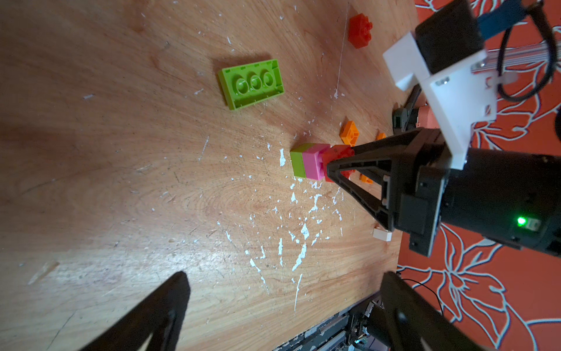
[request] Is the long lime green brick @ [252, 83] farther than 0.08m from the gripper's fingertips by straight-line distance? (Y/N)
[reply] Y
[request] Is the pink brick @ [312, 154] offset from the gripper's forward axis by more than 0.018m? (Y/N)
[reply] Y
